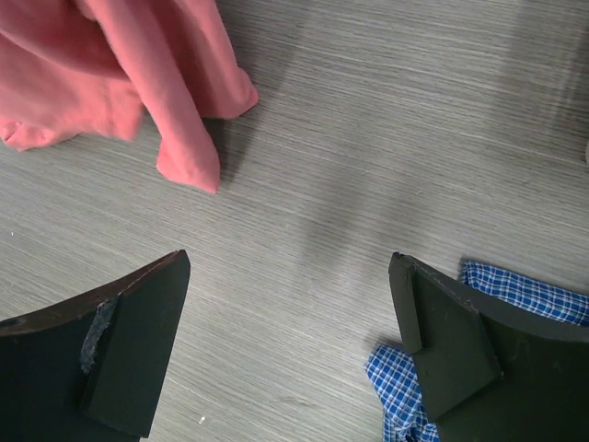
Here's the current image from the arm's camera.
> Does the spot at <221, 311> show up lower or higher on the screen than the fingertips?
Lower
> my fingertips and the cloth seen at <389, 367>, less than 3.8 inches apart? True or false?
False
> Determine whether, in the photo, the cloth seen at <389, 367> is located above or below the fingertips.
Below
